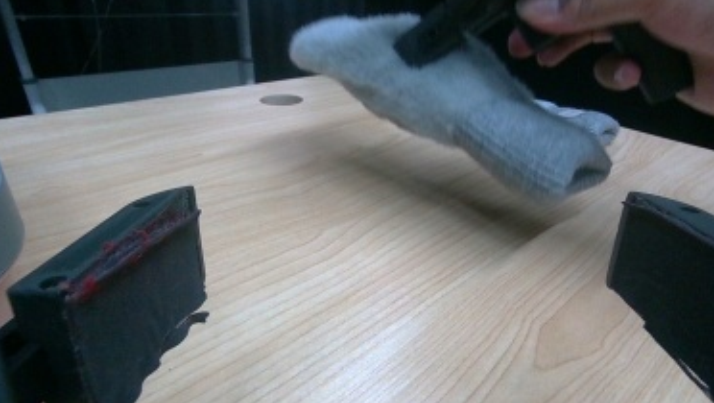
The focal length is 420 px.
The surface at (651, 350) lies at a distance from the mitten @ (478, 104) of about 14.3 cm.
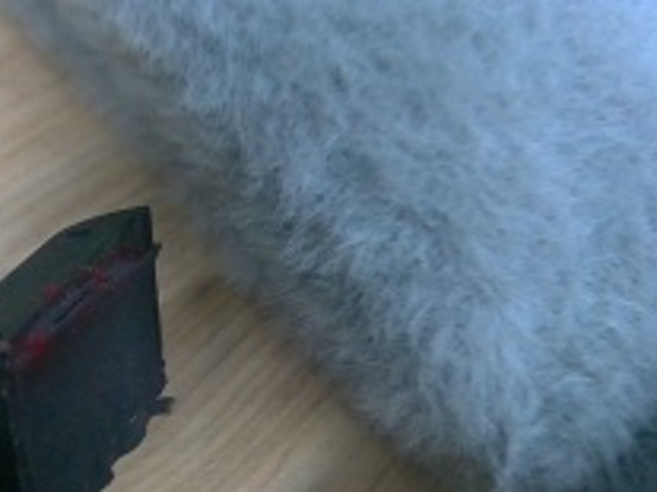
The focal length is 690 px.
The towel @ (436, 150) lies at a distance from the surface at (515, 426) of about 3.6 cm.
